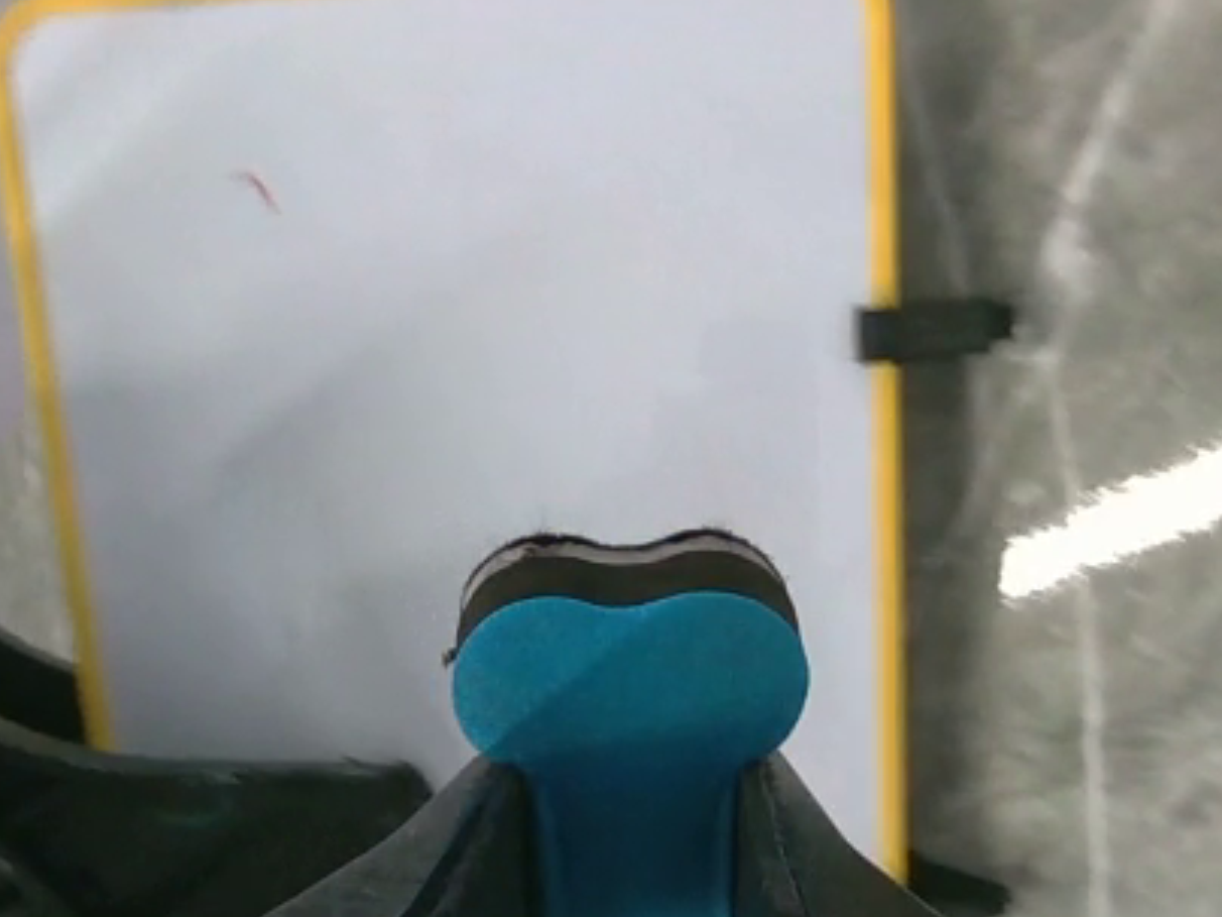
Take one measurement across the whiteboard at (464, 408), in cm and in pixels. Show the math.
Actual size ≈ 20.7 cm
Opposite edges: (44, 421), (894, 396)
Size in pixels = sqrt((894 - 44)^2 + (421 - 396)^2) = 850 px
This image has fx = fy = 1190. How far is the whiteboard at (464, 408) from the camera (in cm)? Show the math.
Depth = focal length * actual size / size in pixels = 1190 * 20.7 / 850 = 29.0 cm
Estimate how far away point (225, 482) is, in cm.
29.0
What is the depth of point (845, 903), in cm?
9.3
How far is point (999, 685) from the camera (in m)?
0.31
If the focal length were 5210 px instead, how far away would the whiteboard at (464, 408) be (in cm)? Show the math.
Depth = focal length * actual size / size in pixels = 5210 * 20.7 / 850 = 126.9 cm
